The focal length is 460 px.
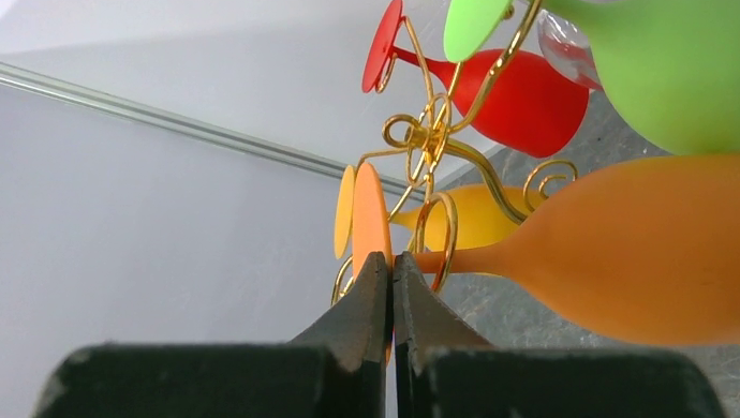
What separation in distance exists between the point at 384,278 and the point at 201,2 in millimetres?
640

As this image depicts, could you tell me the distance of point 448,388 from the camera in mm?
33

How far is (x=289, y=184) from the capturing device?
1.016 metres

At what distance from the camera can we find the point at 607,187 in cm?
15.5

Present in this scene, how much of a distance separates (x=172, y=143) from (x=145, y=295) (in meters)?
0.302

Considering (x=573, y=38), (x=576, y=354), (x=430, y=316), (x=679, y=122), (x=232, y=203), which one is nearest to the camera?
(x=576, y=354)

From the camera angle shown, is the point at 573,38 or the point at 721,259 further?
the point at 573,38

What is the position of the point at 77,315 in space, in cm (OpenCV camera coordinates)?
(-50.2, 18.4, 82.4)

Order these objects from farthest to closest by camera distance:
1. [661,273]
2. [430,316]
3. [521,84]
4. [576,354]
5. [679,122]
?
[521,84]
[679,122]
[661,273]
[430,316]
[576,354]

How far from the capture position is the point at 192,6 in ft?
2.128

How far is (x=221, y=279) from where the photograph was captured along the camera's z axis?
92.0cm

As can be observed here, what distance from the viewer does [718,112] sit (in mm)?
178

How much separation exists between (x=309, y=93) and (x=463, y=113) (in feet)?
1.568

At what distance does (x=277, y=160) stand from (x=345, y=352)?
38.00 inches

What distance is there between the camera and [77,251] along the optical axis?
84.9 centimetres

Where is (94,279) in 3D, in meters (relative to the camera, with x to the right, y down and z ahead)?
(-0.486, 0.125, 0.847)

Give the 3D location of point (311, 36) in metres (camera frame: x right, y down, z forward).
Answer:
(-0.082, -0.245, 0.665)

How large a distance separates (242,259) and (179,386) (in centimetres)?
94.6

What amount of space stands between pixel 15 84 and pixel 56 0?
27.2cm

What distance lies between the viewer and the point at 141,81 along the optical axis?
0.855m

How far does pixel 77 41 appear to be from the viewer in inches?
30.32

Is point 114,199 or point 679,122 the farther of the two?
point 114,199

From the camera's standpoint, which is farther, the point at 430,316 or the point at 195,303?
the point at 195,303
